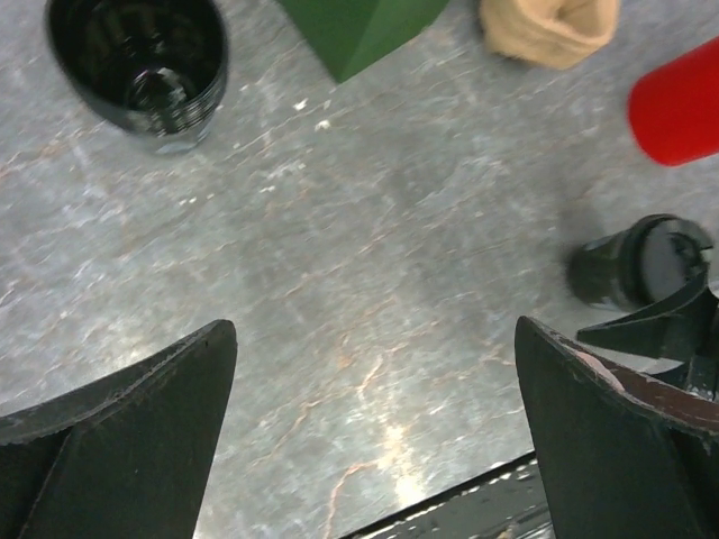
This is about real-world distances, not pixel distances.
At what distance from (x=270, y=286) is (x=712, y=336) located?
11.92 inches

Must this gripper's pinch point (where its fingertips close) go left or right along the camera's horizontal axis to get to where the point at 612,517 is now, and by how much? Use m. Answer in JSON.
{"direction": "right", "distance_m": 0.041}

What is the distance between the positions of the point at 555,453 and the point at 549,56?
0.394m

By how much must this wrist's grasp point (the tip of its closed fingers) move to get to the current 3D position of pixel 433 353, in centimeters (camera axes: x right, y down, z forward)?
(6.0, 5.4, 27.2)

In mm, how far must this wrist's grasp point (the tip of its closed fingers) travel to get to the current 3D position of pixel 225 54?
198

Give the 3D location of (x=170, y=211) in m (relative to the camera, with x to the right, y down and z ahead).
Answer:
(-0.144, -0.044, 0.375)

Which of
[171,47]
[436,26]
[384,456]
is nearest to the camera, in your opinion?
[171,47]

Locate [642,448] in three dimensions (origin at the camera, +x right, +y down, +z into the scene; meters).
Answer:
(0.045, 0.029, 0.075)

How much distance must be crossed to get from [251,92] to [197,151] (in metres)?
0.065

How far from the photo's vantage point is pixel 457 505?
0.417 metres

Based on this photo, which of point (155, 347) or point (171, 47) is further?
point (155, 347)

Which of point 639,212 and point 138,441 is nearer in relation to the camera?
point 138,441

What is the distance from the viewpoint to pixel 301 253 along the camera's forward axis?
39.8 cm

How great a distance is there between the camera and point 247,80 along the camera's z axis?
396mm

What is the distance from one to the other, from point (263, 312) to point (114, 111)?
179mm

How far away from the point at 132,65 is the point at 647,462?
0.355m

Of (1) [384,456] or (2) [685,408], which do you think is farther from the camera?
(1) [384,456]

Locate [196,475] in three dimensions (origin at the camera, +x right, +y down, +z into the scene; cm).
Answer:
(-3.9, 4.9, 11.7)

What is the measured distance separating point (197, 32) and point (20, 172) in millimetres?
169

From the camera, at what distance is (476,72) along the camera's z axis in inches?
17.82

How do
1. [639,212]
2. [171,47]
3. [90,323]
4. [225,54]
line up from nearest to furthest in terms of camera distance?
[225,54]
[171,47]
[90,323]
[639,212]

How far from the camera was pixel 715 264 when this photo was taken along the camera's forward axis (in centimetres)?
22.8

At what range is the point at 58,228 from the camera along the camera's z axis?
35.4 centimetres

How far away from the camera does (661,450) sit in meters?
0.070

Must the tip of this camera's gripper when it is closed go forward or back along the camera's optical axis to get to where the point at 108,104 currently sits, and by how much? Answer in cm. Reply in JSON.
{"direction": "forward", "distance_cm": 11.2}

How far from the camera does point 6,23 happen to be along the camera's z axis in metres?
0.355

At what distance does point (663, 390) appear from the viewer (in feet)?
0.289
